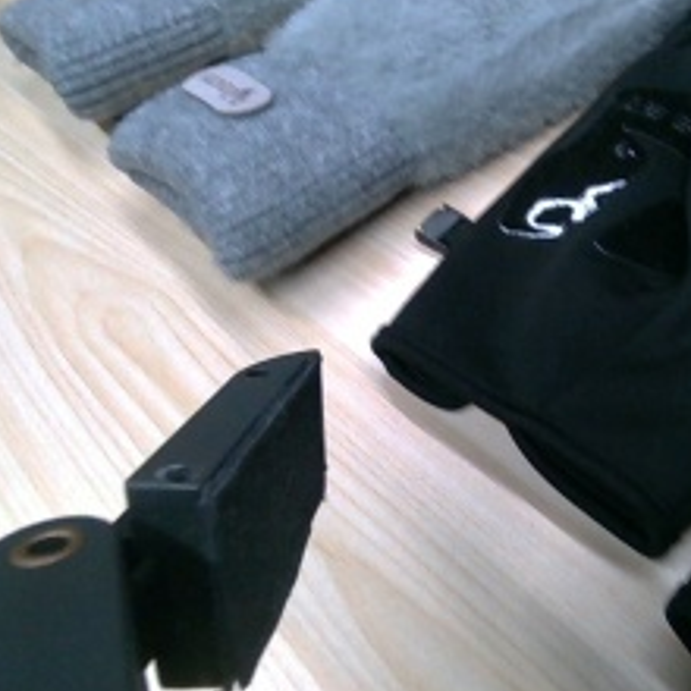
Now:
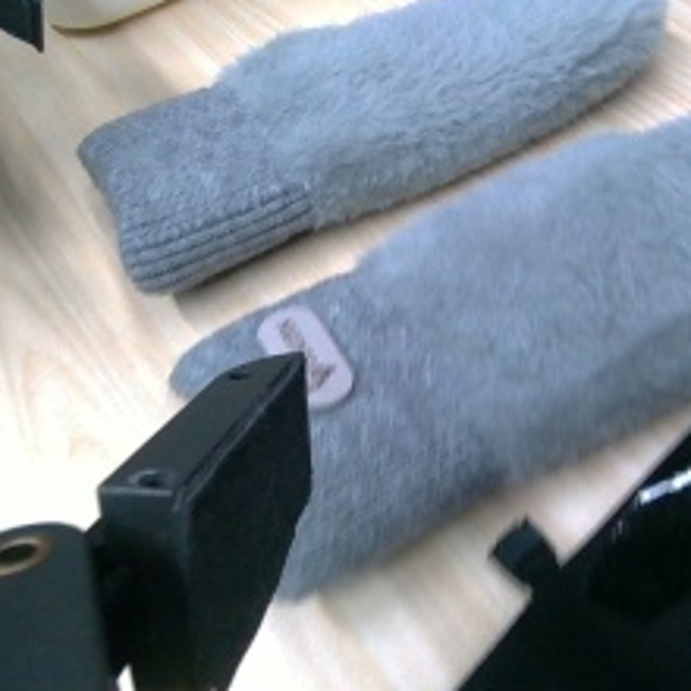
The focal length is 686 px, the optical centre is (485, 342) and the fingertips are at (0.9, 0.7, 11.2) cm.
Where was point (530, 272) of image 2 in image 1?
[416, 4]
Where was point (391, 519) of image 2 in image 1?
[319, 190]
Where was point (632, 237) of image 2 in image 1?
out of view
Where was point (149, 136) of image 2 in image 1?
out of view
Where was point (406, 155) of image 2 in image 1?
out of view
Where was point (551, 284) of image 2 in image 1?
[435, 10]
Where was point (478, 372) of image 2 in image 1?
[382, 79]
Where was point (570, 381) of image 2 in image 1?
[462, 73]
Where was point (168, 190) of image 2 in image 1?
[86, 18]
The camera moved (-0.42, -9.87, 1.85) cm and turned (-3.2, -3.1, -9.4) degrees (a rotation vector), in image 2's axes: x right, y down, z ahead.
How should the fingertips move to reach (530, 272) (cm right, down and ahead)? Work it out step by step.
Same point in image 1: (416, 4)
Lens distortion: small
With the camera's turn undone = (416, 4) rotated by (3.2, 3.1, 9.4) degrees = (512, -48)
Disparity in y = -48 - 272 = -320 px
Pixels from centre = -48 - 342 = -390 px
Depth = (focal length × move down - pixels from centre × move ahead) / disparity = (686 × (-9.87) - (-390) × 1.85) / (-320) = (-6770.82 - (-721.5)) / (-320) = -6049.32 / (-320) = 18.9 cm
Right of the camera = (x - centre x) × depth / focal length = (530 - 485) × 18.9 / 686 = 1.2 cm
Down from the camera = (y - centre y) × depth / focal length = (272 - 342) × 18.9 / 686 = -1.9 cm
From the fingertips = (right, down, depth) - fingertips = (1.2, -1.9, 18.9) - (0.9, 0.7, 11.2) = (0.3, -2.6, 7.7) cm
Between the fingers? no
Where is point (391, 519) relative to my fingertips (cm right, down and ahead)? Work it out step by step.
Same point in image 1: (319, 190)
Lens distortion: small
With the camera's turn undone = (319, 190) rotated by (3.2, 3.1, 9.4) degrees = (386, 129)
Disparity in y = 129 - 519 = -390 px
Pixels from centre = 129 - 342 = -213 px
Depth = (focal length × move down - pixels from centre × move ahead) / disparity = (686 × (-9.87) - (-213) × 1.85) / (-390) = (-6770.82 - (-394.05)) / (-390) = -6376.77 / (-390) = 16.4 cm
Right of the camera = (x - centre x) × depth / focal length = (391 - 485) × 16.4 / 686 = -2.2 cm
Down from the camera = (y - centre y) × depth / focal length = (519 - 342) × 16.4 / 686 = 4.2 cm
From the fingertips = (right, down, depth) - fingertips = (-2.2, 4.2, 16.4) - (0.9, 0.7, 11.2) = (-3.1, 3.5, 5.2) cm
Between the fingers? no
